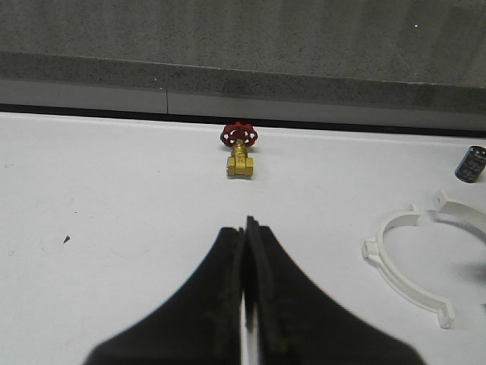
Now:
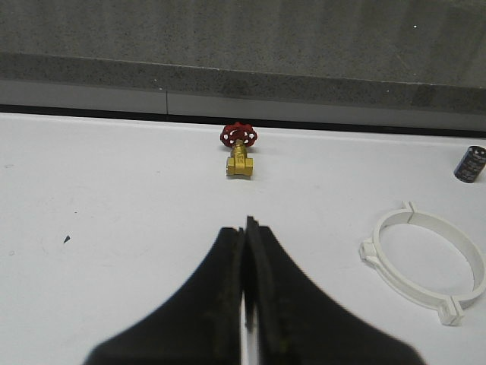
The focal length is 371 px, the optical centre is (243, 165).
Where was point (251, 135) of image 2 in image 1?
[252, 135]
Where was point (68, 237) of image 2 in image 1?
[68, 237]
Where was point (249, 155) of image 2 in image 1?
[249, 155]
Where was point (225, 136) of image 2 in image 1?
[226, 136]
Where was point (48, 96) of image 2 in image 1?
[48, 96]
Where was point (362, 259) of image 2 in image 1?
[364, 258]
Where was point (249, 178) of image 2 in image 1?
[249, 178]
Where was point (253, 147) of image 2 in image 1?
[253, 147]
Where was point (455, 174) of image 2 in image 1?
[456, 174]
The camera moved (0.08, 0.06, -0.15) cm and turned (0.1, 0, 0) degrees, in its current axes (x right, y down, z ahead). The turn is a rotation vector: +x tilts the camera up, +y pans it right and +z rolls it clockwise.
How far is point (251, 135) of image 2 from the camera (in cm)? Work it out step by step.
Match in image 1: (252, 135)
Lens distortion: small
With the camera's turn undone = (252, 135) rotated by (-0.1, 0, 0) degrees = (252, 136)
Shift in x = 252 − 251 = 1 px, too small to triangulate
Depth ≈ 53.0 cm
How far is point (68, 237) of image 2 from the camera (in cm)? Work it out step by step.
Match in image 1: (68, 237)
Lens distortion: small
With the camera's turn undone = (68, 237) rotated by (-0.1, 0, 0) degrees = (68, 238)
Shift in y = 238 − 237 = 1 px, too small to triangulate
Depth ≈ 39.9 cm
